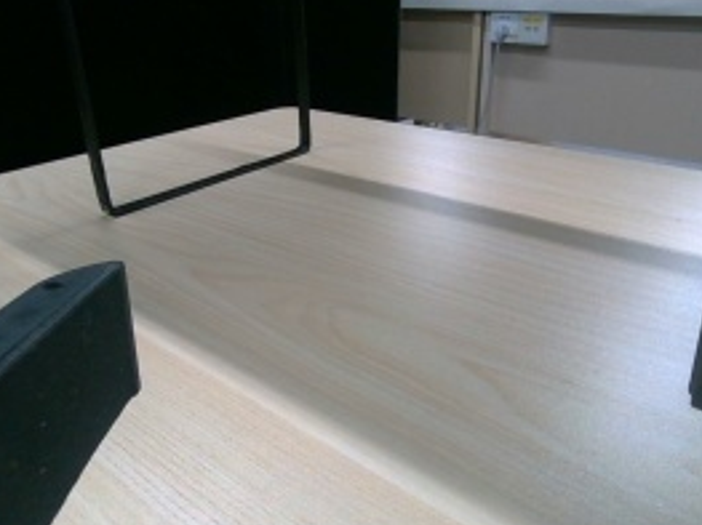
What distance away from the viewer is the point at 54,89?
1.088 m

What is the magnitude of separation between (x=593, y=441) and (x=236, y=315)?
16.0 cm

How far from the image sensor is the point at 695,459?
0.188 m

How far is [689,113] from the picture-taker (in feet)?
4.739

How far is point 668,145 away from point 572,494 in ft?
5.194

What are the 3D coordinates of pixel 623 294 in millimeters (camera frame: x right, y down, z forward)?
(133, 15, 282)

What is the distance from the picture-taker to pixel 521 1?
1610mm

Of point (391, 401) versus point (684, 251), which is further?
point (684, 251)

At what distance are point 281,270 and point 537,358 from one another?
0.467ft

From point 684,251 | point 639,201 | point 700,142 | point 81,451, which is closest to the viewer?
point 81,451

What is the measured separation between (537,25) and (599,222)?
1456 mm

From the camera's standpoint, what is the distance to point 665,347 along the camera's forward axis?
0.242 meters

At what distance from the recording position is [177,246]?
34.4cm

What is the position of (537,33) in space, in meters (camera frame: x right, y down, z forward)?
(0.532, -0.654, 1.617)

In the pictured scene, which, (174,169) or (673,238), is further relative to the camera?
(174,169)

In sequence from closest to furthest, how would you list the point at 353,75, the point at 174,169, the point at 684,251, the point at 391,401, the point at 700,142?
the point at 391,401
the point at 684,251
the point at 174,169
the point at 700,142
the point at 353,75

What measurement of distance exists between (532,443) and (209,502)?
10.6 centimetres

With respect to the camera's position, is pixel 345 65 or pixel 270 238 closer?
pixel 270 238

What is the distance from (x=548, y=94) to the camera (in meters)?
1.678

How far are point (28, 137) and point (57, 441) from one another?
117.3 centimetres

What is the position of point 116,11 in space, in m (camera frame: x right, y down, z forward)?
(-0.463, -0.496, 1.129)

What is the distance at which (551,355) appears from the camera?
239 millimetres

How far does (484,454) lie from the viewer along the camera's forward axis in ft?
0.636
